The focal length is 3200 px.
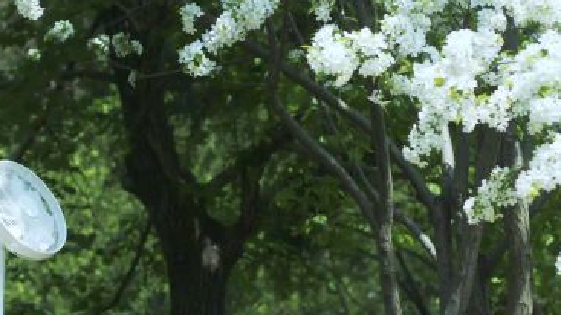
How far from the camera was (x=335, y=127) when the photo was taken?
66.1ft

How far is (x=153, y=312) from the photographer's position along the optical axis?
38158mm

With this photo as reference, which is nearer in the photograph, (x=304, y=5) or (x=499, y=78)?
(x=499, y=78)

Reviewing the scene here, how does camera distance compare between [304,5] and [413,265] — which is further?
[413,265]

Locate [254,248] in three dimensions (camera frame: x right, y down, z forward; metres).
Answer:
(-0.23, 0.81, 28.41)

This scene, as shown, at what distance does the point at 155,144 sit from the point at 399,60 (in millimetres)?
10788

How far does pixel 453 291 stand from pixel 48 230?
2359 millimetres

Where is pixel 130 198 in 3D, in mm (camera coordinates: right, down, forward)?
(-1913, 517, 40883)

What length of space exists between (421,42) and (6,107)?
33.8ft

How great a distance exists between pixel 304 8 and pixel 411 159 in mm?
4725

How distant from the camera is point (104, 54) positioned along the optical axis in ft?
63.6

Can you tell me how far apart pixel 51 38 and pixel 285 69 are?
2.97 meters

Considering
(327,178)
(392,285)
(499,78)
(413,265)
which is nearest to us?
(499,78)

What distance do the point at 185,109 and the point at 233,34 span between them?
1051 cm

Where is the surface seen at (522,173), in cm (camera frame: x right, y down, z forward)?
(94, 6, 1246)

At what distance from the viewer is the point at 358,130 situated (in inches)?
864

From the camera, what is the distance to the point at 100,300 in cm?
2816

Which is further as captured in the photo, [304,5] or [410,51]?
[304,5]

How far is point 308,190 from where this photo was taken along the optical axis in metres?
24.0

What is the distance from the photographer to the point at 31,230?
46.7 ft

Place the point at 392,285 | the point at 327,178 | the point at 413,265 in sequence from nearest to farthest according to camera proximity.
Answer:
the point at 392,285 → the point at 327,178 → the point at 413,265

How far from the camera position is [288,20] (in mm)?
16283

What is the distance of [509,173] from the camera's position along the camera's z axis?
44.6 feet
